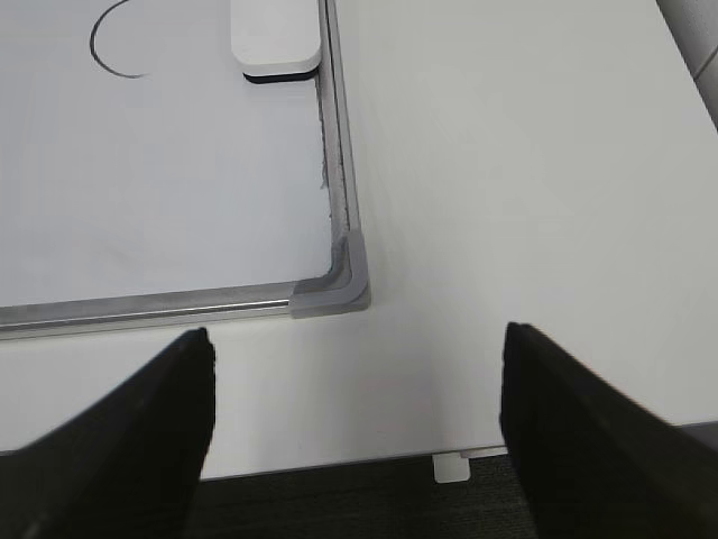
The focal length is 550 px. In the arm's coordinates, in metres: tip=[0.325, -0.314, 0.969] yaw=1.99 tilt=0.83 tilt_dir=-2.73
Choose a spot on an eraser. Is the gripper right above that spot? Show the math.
Eraser: pixel (276, 34)
Going straight down, the gripper lands at: (348, 434)
Offset right in the image ≈ -0.047 m
Offset up in the image ≈ 0.262 m
Image right, in the arm's axes = (cos(yaw), sin(yaw)) = (cos(1.99), sin(1.99)) = (-0.407, 0.913)
Image up, in the arm's axes = (-sin(yaw), cos(yaw)) = (-0.913, -0.407)
Move = offset right × image right + offset up × image up = -0.047 × (-0.407, 0.913) + 0.262 × (-0.913, -0.407) = (-0.220, -0.150) m
Goal = tip + move = (0.325, -0.314) + (-0.220, -0.150) = (0.105, -0.464) m
Length of the move = √((-0.220)² + (-0.150)²) = 0.266 m
Lined up (within 0.02 m)? 0.266 ≥ 0.02, so no
